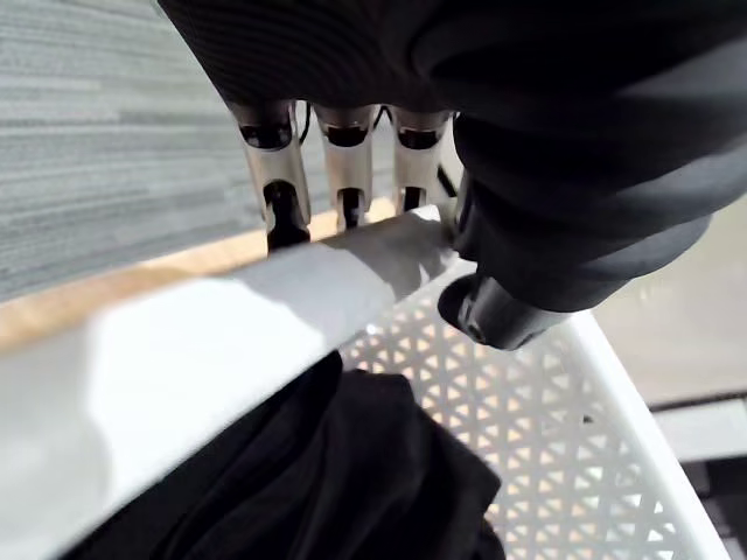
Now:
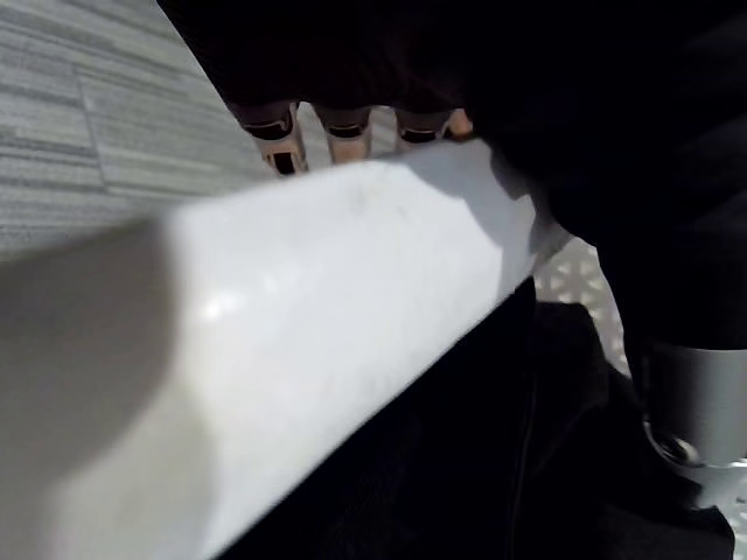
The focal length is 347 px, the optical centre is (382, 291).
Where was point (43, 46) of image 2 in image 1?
out of view
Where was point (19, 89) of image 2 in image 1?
out of view
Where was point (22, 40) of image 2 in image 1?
out of view
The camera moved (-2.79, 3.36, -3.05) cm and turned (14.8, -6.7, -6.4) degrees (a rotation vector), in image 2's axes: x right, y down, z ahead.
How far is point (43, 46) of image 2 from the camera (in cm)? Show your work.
In image 1: out of view, so can't triangulate
Depth by eye ≈ 62.1 cm
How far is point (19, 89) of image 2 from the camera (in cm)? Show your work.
In image 1: out of view, so can't triangulate
Depth by eye ≈ 55.6 cm
